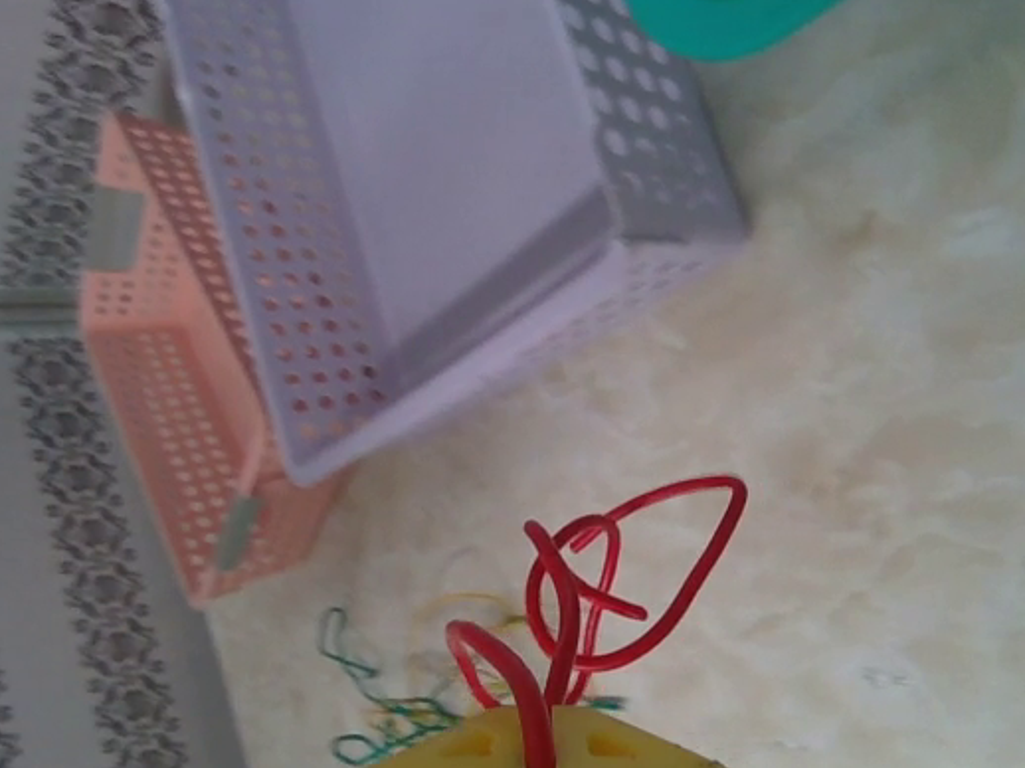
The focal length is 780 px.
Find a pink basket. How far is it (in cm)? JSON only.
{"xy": [163, 327], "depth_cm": 67.5}
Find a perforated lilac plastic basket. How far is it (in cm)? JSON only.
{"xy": [462, 169], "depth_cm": 39.0}
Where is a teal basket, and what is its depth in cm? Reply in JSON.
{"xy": [711, 16], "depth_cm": 16.7}
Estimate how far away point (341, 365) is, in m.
0.433
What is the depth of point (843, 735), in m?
0.285
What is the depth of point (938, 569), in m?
0.252
